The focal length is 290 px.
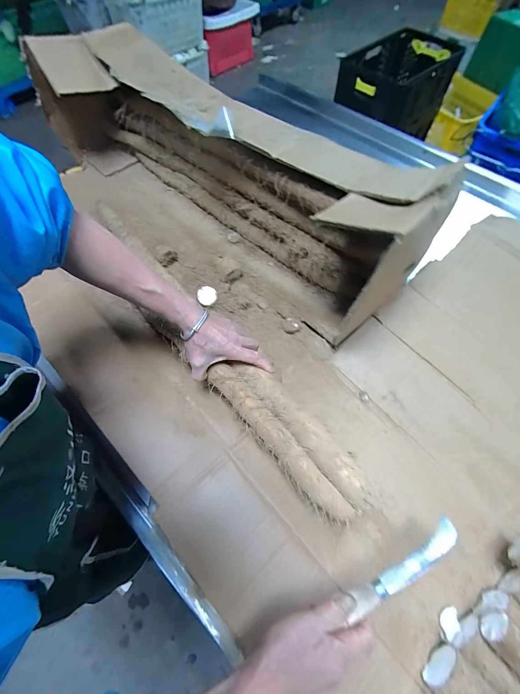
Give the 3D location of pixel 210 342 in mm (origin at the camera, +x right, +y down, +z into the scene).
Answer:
(-74, -8, 441)

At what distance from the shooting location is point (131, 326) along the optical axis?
0.572 meters

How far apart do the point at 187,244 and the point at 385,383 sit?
20.60 inches

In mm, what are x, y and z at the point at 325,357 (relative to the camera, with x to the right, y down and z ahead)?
(122, 20, 551)

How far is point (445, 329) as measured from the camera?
56.4cm

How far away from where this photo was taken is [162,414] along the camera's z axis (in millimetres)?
475

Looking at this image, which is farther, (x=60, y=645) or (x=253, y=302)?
(x=60, y=645)

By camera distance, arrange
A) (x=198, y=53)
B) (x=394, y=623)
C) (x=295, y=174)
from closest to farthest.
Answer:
(x=394, y=623)
(x=295, y=174)
(x=198, y=53)

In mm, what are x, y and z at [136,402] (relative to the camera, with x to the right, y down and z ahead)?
(-201, 90, 477)

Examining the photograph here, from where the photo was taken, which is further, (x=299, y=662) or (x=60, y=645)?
(x=60, y=645)

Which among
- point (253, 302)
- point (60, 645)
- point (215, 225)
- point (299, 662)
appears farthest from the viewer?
point (60, 645)

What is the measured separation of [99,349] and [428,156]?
0.958 m

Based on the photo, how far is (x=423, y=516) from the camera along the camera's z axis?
0.430 metres

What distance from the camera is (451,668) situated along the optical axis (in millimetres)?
325

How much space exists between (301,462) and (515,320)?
1.692 feet

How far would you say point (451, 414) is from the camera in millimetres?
499

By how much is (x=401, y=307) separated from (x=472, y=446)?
27.1 cm

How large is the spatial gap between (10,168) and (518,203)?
3.133 ft

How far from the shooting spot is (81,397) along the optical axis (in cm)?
46.2

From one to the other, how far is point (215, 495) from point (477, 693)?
0.353m

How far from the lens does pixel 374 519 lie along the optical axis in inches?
17.13

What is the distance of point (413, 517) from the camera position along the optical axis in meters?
0.429

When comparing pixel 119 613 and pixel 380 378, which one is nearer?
pixel 380 378
